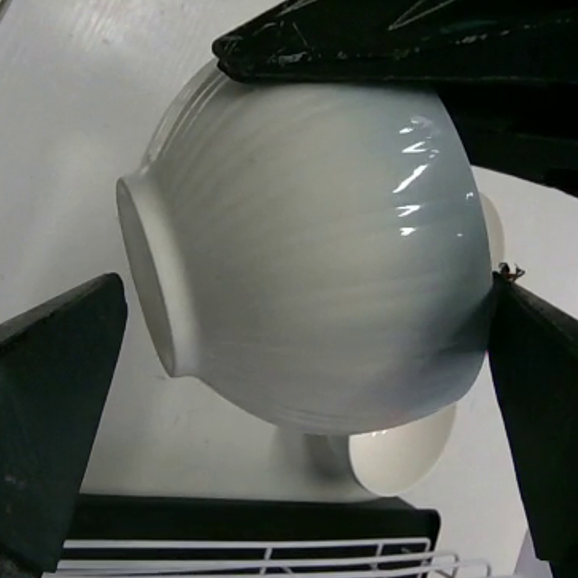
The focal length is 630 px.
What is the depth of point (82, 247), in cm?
37.4
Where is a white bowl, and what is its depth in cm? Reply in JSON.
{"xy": [304, 236], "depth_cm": 12.5}
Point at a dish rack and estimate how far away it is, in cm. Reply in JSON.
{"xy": [386, 567], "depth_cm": 48.4}
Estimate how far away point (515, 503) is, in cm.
68.4
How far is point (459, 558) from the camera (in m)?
0.63
